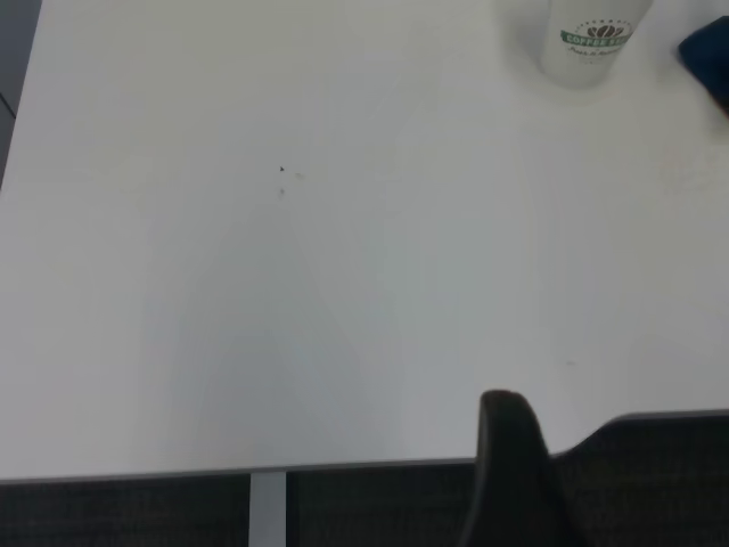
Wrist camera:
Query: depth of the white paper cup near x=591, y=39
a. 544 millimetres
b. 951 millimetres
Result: a
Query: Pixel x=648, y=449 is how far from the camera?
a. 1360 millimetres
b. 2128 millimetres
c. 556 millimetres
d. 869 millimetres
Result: a
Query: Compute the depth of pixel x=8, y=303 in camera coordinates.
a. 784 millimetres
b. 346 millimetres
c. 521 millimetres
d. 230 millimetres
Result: c
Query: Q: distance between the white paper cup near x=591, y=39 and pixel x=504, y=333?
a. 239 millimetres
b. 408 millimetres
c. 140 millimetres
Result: a
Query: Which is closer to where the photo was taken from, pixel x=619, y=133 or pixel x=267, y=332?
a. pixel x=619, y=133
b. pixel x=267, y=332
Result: b
